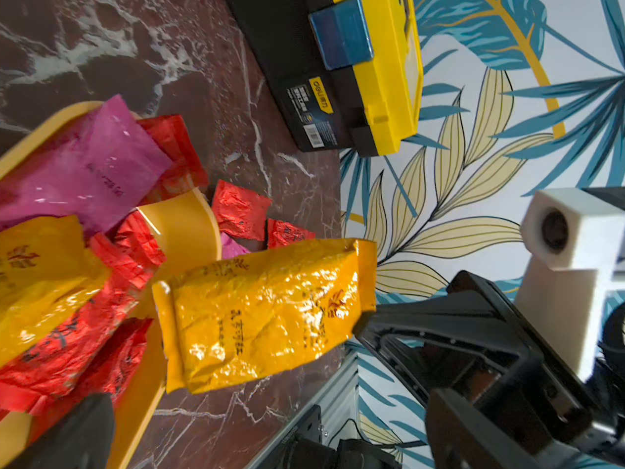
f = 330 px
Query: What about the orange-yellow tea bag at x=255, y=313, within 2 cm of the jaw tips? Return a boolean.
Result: False
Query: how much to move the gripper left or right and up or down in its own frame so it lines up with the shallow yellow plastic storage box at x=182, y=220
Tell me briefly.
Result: It's 7.5 cm to the left and 4.5 cm down.
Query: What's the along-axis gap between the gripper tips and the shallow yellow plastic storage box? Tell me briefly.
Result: Approximately 19.4 cm.
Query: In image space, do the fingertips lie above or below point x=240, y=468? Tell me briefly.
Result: In the image, the fingertips are above point x=240, y=468.
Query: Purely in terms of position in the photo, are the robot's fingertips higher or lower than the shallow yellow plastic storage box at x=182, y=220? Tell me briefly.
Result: The robot's fingertips are lower in the photo.
